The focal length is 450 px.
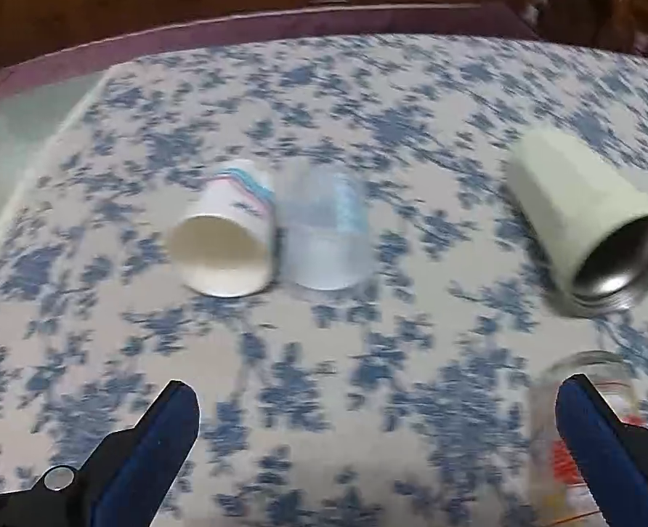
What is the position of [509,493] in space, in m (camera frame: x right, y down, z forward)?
(0.095, 0.124, 0.199)

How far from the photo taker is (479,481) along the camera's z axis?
0.679 feet

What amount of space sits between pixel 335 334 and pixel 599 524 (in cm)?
19.8

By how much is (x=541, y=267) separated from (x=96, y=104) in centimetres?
58.5

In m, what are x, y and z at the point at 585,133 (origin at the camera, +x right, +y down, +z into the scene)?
(0.292, -0.148, 0.425)

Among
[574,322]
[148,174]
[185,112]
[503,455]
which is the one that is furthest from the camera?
[185,112]

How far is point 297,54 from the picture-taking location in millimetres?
591

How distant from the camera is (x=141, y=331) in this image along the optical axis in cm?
28.8

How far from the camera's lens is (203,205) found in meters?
0.274

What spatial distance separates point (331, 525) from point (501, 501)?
3.52 inches

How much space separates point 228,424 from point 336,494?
0.073m

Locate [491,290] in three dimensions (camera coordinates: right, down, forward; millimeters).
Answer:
(115, 19, 291)

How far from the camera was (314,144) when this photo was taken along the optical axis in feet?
1.379

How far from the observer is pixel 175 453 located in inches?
4.00

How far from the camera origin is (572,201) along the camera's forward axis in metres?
0.246

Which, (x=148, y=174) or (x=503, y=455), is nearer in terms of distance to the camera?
(x=503, y=455)

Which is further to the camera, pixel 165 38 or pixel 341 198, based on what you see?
pixel 165 38

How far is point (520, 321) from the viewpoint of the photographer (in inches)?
10.73

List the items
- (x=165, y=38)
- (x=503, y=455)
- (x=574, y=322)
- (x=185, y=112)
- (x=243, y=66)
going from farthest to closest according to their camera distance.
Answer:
(x=165, y=38) > (x=243, y=66) > (x=185, y=112) > (x=574, y=322) > (x=503, y=455)

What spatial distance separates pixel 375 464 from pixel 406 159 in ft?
0.893

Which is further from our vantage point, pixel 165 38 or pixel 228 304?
pixel 165 38

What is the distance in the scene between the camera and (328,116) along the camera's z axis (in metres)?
0.459

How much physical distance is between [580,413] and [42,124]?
27.31 inches
